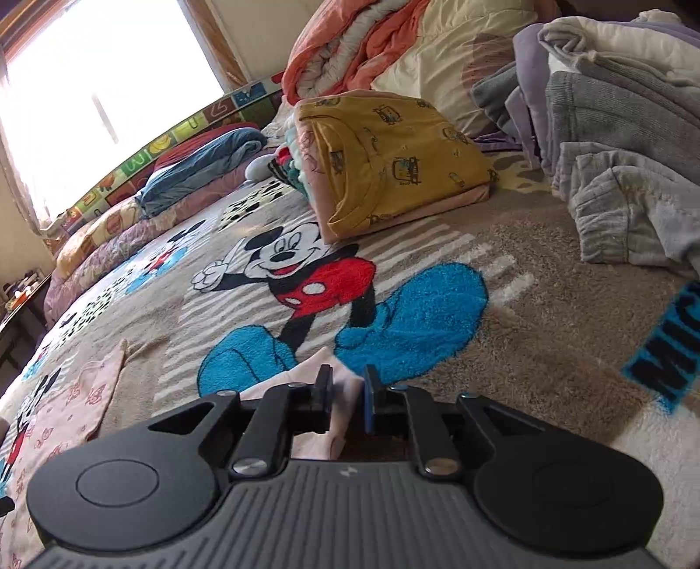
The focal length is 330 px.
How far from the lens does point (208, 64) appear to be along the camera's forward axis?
133.7 cm

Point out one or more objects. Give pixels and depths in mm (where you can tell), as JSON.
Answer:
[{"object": "yellow garment", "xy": [393, 161], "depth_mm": 289}, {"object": "pink shirt", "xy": [344, 381]}]

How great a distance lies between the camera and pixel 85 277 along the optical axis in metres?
1.10

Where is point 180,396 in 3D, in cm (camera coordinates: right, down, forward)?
(-12.4, 7.6, 21.4)

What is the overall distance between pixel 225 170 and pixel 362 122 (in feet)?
3.23

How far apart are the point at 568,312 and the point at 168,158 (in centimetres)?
166.2

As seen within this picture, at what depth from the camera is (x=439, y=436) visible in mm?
67

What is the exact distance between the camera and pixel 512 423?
0.07 metres

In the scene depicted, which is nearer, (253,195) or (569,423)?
(569,423)

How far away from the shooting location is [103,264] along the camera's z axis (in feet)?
3.59

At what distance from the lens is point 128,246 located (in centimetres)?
109.0

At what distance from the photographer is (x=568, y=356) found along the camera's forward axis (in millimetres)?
111

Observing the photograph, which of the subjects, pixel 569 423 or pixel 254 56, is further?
pixel 254 56

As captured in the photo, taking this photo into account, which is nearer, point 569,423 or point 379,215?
point 569,423

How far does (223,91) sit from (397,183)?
5.513 feet

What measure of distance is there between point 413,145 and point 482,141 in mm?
156

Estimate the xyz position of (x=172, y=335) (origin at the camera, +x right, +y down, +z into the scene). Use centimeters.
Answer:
(-18.8, 4.3, 31.6)

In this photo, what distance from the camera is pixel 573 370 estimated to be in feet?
0.34
